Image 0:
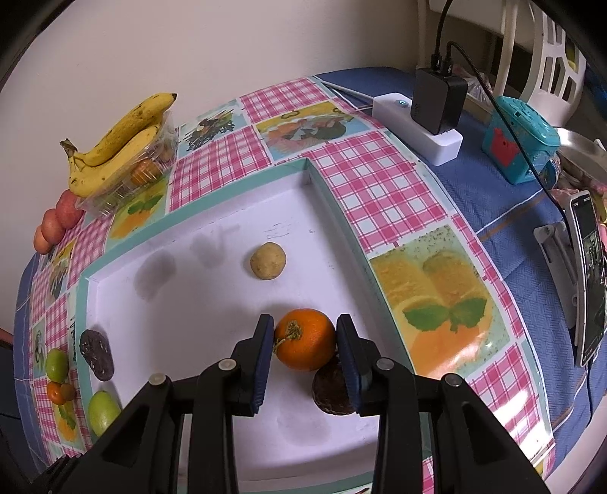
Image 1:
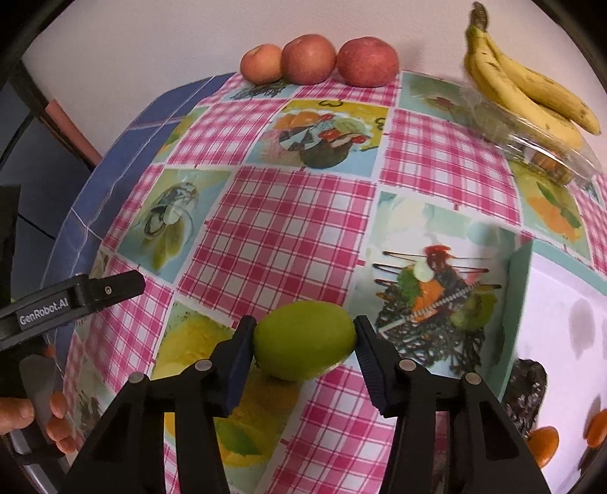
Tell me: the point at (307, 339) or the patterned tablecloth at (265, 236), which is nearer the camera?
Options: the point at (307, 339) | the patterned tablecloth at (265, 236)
the point at (307, 339)
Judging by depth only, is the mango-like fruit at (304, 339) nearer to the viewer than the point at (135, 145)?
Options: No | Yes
Yes
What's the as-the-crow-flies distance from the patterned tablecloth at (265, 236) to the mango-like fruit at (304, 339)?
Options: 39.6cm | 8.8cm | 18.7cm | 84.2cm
8.8cm
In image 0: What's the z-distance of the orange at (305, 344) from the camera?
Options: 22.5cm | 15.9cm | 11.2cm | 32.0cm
11.2cm
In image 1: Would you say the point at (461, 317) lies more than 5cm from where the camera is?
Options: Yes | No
Yes
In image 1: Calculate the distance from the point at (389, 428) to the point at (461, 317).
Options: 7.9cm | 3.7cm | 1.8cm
7.9cm
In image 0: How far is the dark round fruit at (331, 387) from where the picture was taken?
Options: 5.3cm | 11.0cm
11.0cm
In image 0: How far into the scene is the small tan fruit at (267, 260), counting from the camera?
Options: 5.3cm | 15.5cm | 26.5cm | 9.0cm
15.5cm
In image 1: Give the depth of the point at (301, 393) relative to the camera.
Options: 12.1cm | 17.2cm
12.1cm
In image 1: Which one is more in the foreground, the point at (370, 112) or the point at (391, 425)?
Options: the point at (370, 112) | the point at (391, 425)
the point at (391, 425)
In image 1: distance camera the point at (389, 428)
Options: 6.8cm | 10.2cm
10.2cm
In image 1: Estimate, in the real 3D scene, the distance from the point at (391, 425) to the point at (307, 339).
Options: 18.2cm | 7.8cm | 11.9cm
7.8cm
